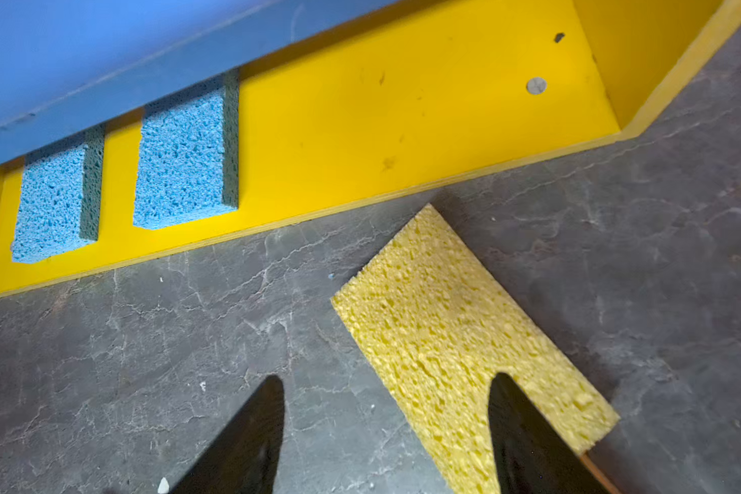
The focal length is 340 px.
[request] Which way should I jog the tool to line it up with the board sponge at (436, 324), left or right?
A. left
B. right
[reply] B
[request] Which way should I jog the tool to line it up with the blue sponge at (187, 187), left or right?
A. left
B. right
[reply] A
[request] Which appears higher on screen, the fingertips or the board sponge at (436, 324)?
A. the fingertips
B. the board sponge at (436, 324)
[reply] B
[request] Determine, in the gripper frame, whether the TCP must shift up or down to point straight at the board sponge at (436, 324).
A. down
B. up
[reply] A
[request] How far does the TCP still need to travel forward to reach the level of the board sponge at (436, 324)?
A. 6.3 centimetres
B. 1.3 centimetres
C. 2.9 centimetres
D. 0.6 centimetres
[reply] A
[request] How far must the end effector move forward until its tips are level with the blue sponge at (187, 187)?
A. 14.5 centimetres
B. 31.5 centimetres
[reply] A
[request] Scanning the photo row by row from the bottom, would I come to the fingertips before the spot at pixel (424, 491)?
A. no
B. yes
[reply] A
